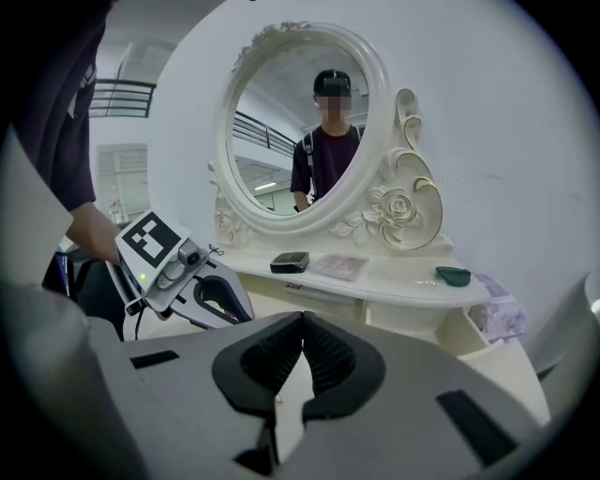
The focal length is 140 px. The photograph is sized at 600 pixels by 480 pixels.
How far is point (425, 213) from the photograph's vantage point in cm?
20.6

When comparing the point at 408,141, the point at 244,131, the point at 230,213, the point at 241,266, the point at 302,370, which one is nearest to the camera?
the point at 302,370

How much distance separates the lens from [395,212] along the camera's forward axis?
0.722 ft

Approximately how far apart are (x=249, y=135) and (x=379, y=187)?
13.950 feet

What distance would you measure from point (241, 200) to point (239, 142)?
366.3 centimetres

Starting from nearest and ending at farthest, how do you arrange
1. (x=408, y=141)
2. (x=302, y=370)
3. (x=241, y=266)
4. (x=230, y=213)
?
1. (x=302, y=370)
2. (x=408, y=141)
3. (x=241, y=266)
4. (x=230, y=213)

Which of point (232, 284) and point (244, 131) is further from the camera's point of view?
point (244, 131)

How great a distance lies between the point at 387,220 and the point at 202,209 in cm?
69.6

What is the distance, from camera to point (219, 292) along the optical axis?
0.608 ft

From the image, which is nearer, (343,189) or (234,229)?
(343,189)

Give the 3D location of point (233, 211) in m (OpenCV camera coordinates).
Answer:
(-0.222, -0.106, 0.431)

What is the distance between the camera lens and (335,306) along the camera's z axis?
0.927 ft

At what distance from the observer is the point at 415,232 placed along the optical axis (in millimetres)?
224

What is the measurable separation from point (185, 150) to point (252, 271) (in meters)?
0.784

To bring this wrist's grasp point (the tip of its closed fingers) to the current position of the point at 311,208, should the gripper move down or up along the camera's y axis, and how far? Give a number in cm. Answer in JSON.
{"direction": "up", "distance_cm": 13.0}

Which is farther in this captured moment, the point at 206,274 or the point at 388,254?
the point at 388,254

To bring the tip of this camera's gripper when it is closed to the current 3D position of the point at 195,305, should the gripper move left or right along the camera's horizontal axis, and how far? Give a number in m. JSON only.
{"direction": "left", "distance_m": 0.123}

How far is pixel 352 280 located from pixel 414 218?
0.161 metres

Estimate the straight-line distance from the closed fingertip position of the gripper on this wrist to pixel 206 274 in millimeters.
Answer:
142

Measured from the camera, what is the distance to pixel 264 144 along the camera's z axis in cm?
351.8

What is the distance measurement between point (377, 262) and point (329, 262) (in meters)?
0.088

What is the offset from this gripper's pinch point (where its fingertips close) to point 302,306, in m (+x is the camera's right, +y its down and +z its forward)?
(0.008, 0.085, 0.193)

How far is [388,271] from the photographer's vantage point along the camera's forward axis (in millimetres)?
208

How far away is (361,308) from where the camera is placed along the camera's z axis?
253 millimetres

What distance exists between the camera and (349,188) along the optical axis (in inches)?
9.94

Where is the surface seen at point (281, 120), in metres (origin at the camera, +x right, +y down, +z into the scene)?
(-0.654, -3.971, 3.694)

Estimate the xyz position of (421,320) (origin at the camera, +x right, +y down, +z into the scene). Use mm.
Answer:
(182, 116, 162)
